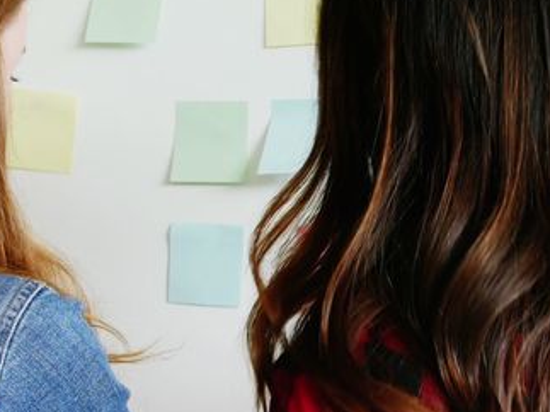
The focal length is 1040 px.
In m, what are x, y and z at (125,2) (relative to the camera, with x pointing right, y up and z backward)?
(-0.18, 0.25, -1.32)

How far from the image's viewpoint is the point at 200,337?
128cm

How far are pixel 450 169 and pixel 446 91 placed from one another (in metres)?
0.05

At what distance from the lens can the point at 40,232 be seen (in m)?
1.36

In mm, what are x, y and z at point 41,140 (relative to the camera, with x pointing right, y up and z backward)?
(-291, 80, -1362)

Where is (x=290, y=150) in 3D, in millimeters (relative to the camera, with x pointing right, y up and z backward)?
(20, 63, -1226)

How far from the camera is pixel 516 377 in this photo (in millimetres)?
592

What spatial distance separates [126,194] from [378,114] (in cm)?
70

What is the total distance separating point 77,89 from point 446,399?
2.81ft

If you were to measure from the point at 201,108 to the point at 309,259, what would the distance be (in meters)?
0.62

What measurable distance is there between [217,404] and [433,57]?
2.42 feet

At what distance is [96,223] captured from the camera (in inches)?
52.4

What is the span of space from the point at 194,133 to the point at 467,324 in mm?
731

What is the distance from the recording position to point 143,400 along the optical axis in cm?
130

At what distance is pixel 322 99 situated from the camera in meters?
0.71

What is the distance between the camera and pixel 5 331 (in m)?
0.73

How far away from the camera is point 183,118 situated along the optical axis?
50.7 inches

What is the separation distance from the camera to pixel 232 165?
1259 millimetres
